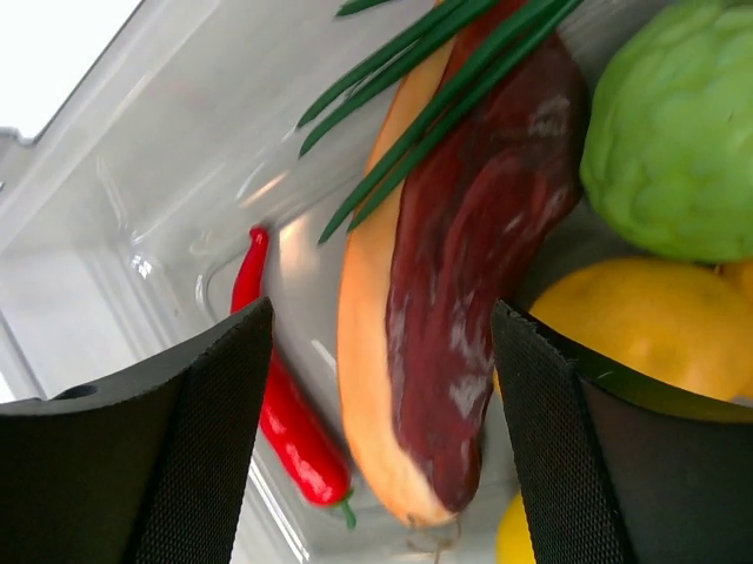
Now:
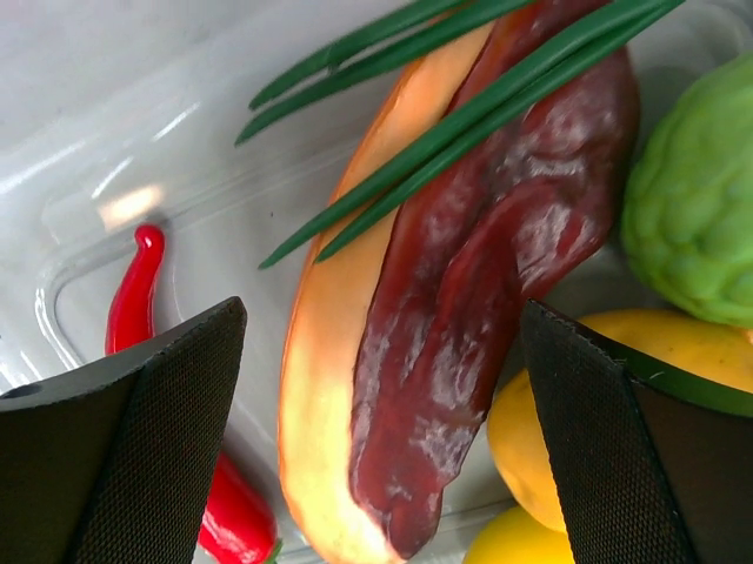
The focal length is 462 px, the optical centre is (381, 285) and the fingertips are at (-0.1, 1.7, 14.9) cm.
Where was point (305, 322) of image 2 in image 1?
[348, 284]
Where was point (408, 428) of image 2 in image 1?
[435, 376]
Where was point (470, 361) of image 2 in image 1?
[475, 314]
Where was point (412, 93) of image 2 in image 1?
[400, 102]
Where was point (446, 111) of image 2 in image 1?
[422, 111]
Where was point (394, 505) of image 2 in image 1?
[433, 453]
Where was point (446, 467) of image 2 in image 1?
[469, 415]
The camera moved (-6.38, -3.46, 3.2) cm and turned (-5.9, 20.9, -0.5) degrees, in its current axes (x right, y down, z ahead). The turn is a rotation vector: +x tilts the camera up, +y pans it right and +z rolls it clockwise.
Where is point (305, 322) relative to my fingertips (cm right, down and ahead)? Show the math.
Same point in image 1: (348, 284)
Lens distortion: small
Corrected for the turn = (348, 284) rotated by (5.9, -20.9, 0.5) degrees = (165, 232)
Shift in x = 165 - 305 = -140 px
Pixels from centre = 165 - 381 = -216 px
Depth = (focal length · move right - pixels from centre · move ahead) / shift = (462 · (-6.38) - (-216) · 3.2) / (-140) = (-2947.56 - (-691.2)) / (-140) = -2256.36 / (-140) = 16.1 cm
Right of the camera = (x - centre x) · depth / focal length = (305 - 381) · 16.1 / 462 = -2.6 cm
Down from the camera = (y - centre y) · depth / focal length = (322 - 285) · 16.1 / 462 = 1.3 cm
Offset = (right, down, depth) - fingertips = (-2.6, 1.3, 16.1) - (-0.1, 1.7, 14.9) = (-2.5, -0.4, 1.2) cm
Is that point where the fingertips would close? maybe
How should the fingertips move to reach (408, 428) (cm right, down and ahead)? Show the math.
Same point in image 1: (435, 376)
Lens distortion: small
Corrected for the turn = (435, 376) rotated by (5.9, -20.9, 0.5) degrees = (264, 328)
Shift in x = 264 - 408 = -144 px
Pixels from centre = 264 - 381 = -117 px
Depth = (focal length · move right - pixels from centre · move ahead) / shift = (462 · (-6.38) - (-117) · 3.2) / (-144) = (-2947.56 - (-374.4)) / (-144) = -2573.16 / (-144) = 17.9 cm
Right of the camera = (x - centre x) · depth / focal length = (408 - 381) · 17.9 / 462 = 1.0 cm
Down from the camera = (y - centre y) · depth / focal length = (428 - 285) · 17.9 / 462 = 5.5 cm
Offset = (right, down, depth) - fingertips = (1.0, 5.5, 17.9) - (-0.1, 1.7, 14.9) = (1.1, 3.8, 3.0) cm
Is that point where the fingertips would close? no
